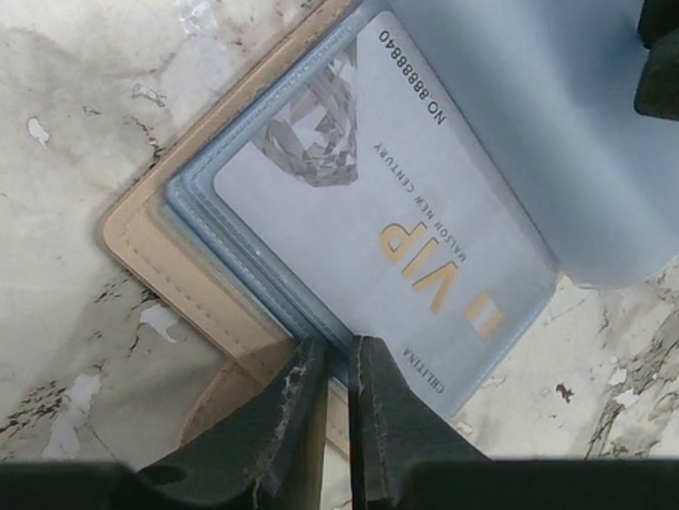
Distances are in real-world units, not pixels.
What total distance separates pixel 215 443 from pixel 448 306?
3.45 inches

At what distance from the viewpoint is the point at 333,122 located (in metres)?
0.137

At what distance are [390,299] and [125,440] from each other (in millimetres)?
66

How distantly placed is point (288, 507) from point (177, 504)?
38 millimetres

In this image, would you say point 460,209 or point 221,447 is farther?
point 460,209

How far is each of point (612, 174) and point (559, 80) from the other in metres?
0.028

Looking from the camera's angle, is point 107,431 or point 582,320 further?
point 582,320

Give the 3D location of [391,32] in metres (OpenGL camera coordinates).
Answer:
(0.012, 0.048, -0.141)

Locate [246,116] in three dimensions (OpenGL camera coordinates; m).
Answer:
(-0.018, 0.027, -0.130)

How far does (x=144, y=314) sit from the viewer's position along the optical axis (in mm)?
138

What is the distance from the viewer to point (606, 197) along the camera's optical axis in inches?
6.39

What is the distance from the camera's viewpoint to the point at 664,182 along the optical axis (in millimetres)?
167

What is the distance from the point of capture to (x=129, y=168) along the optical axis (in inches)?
5.16

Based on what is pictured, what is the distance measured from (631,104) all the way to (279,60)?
90mm

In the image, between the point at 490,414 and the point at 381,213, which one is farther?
the point at 490,414

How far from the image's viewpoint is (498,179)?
16.3 cm

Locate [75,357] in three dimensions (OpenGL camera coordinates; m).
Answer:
(-0.053, -0.021, -0.132)

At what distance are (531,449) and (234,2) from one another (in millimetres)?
155

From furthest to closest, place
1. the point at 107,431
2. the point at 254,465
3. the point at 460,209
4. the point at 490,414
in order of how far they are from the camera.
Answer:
1. the point at 490,414
2. the point at 460,209
3. the point at 107,431
4. the point at 254,465

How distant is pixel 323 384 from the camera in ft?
0.418

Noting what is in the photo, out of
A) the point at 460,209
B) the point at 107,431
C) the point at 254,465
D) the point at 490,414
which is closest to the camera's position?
the point at 254,465

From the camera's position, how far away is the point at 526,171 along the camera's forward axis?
0.527 ft

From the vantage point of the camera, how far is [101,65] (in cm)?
12.6
